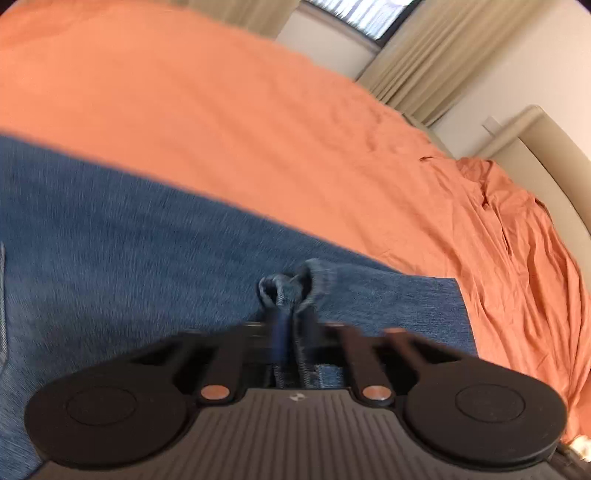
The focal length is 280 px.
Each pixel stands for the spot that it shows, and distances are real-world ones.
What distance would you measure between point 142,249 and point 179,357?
96 mm

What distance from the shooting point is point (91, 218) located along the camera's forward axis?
131mm

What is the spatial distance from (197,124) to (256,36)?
532 mm

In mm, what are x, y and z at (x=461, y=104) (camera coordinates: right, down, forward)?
(1032, -907, 1338)

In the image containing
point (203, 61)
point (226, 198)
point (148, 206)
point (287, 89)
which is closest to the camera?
point (148, 206)

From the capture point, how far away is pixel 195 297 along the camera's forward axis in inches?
5.97

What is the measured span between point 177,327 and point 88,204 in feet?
0.310

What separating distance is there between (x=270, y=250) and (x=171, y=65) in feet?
0.975

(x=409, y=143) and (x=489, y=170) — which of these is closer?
(x=409, y=143)

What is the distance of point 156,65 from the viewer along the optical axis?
260 mm

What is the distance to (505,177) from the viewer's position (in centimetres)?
85.8

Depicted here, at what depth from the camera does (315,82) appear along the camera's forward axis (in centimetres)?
50.9

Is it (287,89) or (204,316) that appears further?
(287,89)

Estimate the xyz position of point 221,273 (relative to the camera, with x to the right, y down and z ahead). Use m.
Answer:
(-0.048, 0.016, 0.168)

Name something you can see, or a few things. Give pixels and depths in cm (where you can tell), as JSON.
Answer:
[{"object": "bunched leg hems", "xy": [295, 288]}, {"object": "rumpled orange duvet", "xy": [524, 240], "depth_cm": 63.5}, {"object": "blue jeans", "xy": [129, 236], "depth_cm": 14.3}, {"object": "orange bedsheet", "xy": [258, 129], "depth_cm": 28.6}]

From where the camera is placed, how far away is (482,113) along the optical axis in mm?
1212

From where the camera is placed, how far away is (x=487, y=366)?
6.1 centimetres

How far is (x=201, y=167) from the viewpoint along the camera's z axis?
0.210 metres
